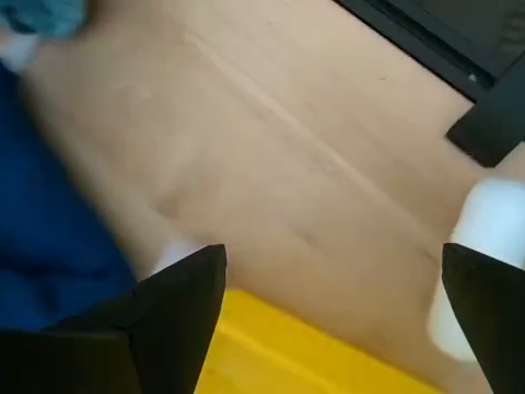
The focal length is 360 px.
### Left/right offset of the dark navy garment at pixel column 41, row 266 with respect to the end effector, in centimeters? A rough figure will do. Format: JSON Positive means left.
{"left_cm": 15}

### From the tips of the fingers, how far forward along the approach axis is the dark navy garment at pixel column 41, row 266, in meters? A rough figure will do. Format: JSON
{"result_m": 0.07}

